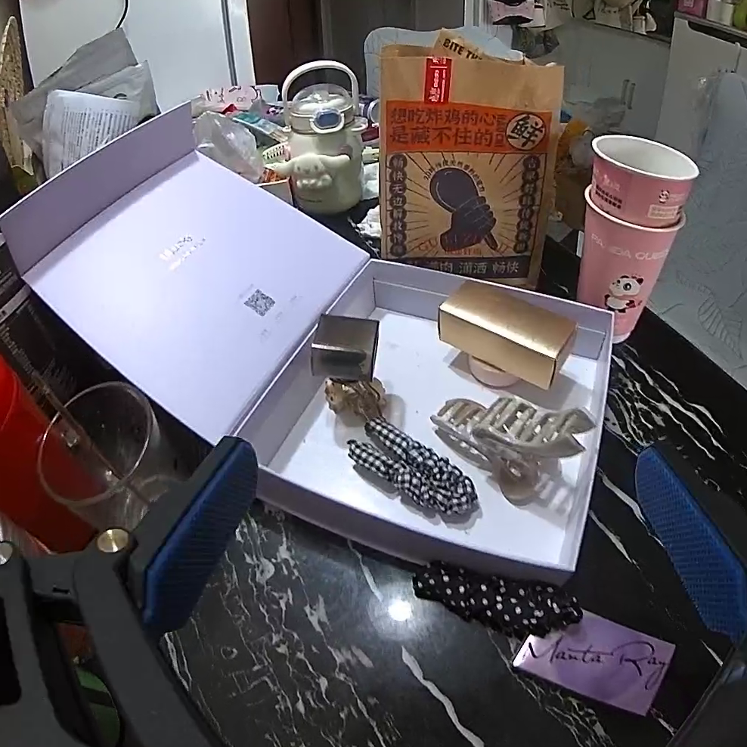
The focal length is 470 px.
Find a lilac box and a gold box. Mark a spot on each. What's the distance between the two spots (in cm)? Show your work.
Lilac box: at (199, 282), depth: about 32.3 cm
Gold box: at (488, 323), depth: about 34.7 cm
Gap across the image: about 22.5 cm
Depth gap = 34.7 - 32.3 = 2.4 cm
Straight-line distance = sqrt(gap across the image^2 + depth gap^2) = sqrt(22.5^2 + 2.4^2) = 22.6 cm
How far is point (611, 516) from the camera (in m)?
0.288
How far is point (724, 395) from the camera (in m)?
0.367
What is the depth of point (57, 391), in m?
0.290
